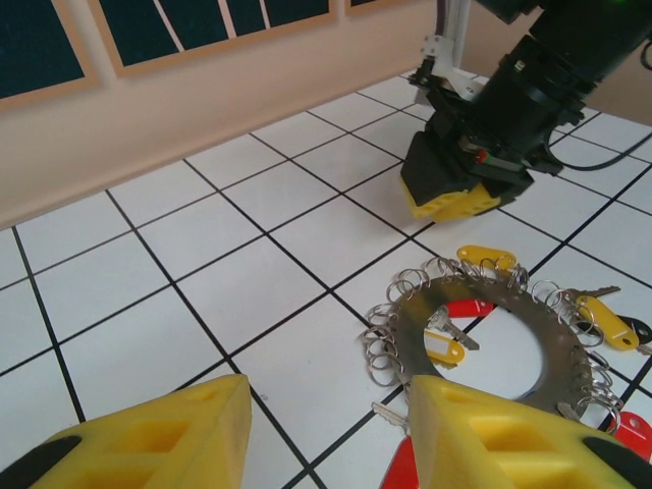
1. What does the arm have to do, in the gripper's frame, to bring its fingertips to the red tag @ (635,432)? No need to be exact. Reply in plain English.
Measured from the fingertips in the gripper frame, the red tag @ (635,432) lies 0.19 metres to the right, 0.14 metres down and 0.10 metres forward.
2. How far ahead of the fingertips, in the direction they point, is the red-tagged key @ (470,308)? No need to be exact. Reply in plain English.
Depth-wise, along the approach, the red-tagged key @ (470,308) lies in front of the fingers by 0.20 metres.
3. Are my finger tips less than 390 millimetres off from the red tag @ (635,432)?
Yep.
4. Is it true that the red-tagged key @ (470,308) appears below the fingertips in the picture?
Nope.
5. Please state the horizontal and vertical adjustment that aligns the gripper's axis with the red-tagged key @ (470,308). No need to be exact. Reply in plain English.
To line the gripper up with the red-tagged key @ (470,308) in its own frame, it should move 0.11 metres to the right and 0.11 metres down.
